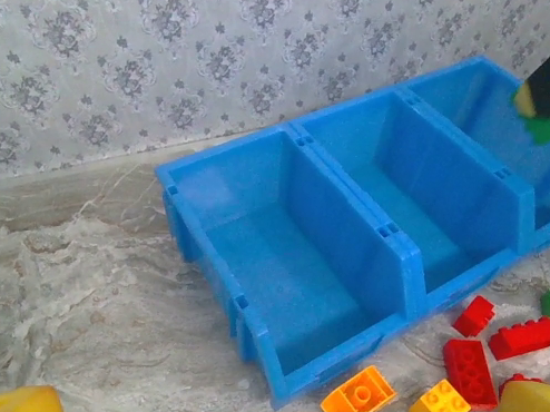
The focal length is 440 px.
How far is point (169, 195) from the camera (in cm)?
40.2
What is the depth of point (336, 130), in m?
0.510
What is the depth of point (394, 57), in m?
0.646
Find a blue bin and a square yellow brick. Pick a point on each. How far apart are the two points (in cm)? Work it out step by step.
Blue bin: pixel (341, 224), depth ≈ 43.4 cm
Square yellow brick: pixel (442, 405), depth ≈ 37.2 cm
Offset across the image ≈ 17.6 cm
Depth offset = 43.4 - 37.2 = 6.2 cm
Distance = √(offset across the image² + depth offset²) = √(17.6² + 6.2²) = 18.7 cm
